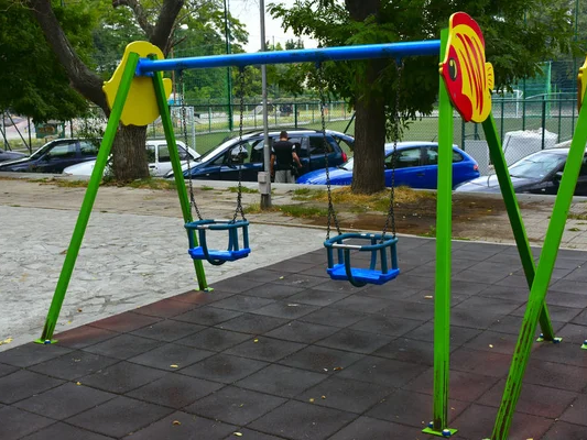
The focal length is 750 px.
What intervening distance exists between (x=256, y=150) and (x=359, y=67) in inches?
240

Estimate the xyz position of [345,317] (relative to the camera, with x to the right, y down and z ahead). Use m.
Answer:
(0.44, 0.84, 6.47)

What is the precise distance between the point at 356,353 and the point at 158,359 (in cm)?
147

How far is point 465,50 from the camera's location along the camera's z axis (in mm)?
4720

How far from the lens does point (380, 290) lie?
7.32 meters

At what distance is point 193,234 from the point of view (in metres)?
6.62

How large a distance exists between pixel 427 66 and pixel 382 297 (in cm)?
564

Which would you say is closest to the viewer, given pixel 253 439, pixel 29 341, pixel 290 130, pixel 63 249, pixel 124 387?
pixel 253 439

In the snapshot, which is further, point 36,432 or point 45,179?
point 45,179

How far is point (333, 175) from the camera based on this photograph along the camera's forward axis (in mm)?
15737

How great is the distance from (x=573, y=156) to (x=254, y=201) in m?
9.79

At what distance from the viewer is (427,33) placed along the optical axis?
39.4 ft

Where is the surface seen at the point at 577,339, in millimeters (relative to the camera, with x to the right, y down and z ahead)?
(2157, 908, 5751)

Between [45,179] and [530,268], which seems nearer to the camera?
[530,268]

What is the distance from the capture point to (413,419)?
173 inches

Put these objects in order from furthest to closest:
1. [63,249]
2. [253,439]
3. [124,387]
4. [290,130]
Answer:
[290,130]
[63,249]
[124,387]
[253,439]

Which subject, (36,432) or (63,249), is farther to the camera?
(63,249)

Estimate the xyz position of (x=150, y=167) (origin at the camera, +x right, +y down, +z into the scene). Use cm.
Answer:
(-373, -136, 1954)

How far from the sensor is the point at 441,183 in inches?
175

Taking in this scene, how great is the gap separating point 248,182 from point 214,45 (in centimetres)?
2699

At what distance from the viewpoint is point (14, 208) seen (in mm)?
13899

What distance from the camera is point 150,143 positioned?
19793mm

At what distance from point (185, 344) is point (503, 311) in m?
2.72
